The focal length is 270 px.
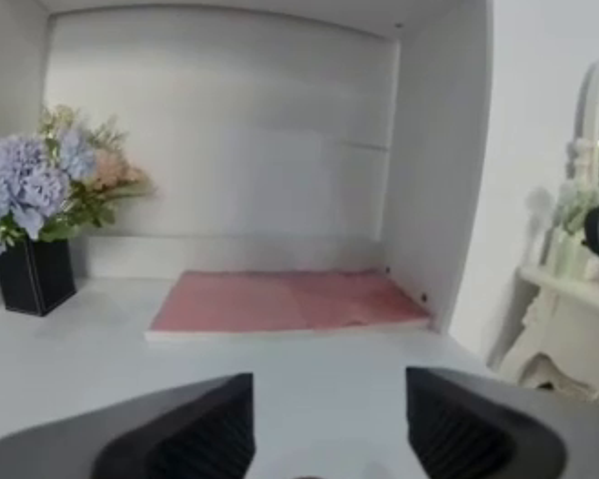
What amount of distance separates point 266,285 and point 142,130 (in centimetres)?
35.0

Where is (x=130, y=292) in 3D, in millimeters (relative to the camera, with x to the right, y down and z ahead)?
(-281, 87, 417)

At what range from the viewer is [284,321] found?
0.359 m

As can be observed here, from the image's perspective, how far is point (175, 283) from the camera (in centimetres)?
43.6

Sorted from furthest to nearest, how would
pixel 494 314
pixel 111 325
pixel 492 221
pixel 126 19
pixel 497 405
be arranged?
1. pixel 494 314
2. pixel 492 221
3. pixel 126 19
4. pixel 111 325
5. pixel 497 405

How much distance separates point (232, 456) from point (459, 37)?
50.4 cm

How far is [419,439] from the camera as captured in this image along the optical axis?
72mm

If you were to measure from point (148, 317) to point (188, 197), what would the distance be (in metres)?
0.222

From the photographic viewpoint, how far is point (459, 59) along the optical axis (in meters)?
0.316

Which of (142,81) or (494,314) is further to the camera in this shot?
(494,314)

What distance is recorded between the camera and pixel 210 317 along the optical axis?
351mm

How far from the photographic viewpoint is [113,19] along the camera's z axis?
0.369 metres

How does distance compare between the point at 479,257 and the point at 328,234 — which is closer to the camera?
the point at 328,234

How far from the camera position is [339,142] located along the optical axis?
1.662ft

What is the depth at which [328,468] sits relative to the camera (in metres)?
0.174

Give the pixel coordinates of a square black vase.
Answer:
[37,277]

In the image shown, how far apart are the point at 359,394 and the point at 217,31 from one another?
1.937ft

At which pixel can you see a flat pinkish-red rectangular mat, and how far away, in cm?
(284, 303), 40.8 cm

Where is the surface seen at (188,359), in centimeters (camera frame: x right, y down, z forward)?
(-12.6, 13.5, 28.6)
